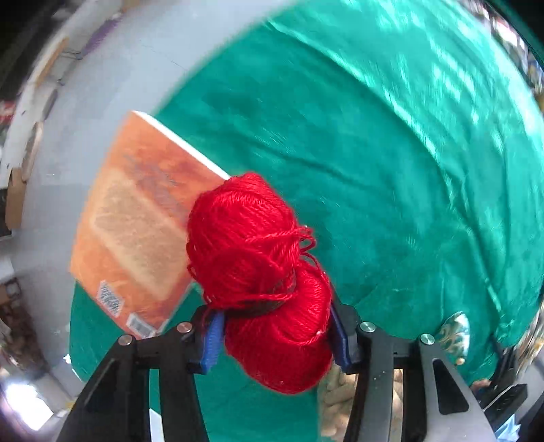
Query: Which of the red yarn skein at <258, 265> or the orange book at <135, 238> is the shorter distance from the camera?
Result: The red yarn skein
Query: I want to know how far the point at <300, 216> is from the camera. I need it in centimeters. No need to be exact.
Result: 17 centimeters
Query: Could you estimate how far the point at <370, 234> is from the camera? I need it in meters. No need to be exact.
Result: 0.16 meters
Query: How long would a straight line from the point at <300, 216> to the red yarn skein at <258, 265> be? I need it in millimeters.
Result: 91 millimeters
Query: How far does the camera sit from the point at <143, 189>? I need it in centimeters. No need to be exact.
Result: 15 centimeters
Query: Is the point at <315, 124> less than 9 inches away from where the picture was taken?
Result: Yes
